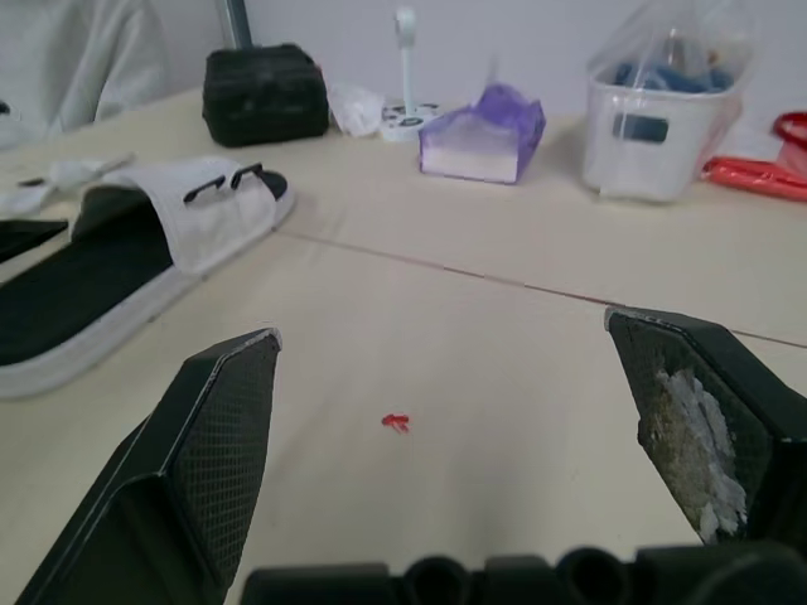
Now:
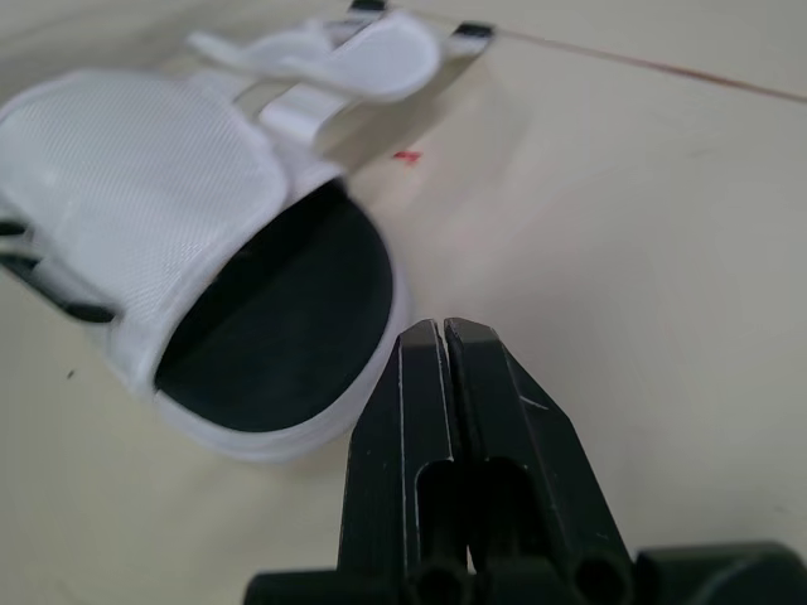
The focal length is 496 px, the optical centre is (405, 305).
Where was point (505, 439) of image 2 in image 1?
on the gripper
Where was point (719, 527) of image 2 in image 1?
out of view
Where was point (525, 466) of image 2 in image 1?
on the gripper
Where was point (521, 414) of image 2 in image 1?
on the gripper
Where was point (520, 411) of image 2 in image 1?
on the gripper
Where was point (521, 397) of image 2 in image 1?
on the gripper
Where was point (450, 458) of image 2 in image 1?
on the gripper
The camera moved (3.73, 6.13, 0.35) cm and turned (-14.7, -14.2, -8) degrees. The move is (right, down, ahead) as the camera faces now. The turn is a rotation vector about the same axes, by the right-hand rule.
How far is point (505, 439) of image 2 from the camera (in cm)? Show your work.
Match in image 1: it moves with the camera, so can't triangulate
Depth by eye ≈ 6.2 cm
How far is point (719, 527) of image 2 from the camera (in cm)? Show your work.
Match in image 1: out of view, so can't triangulate
Depth by eye ≈ 12.3 cm
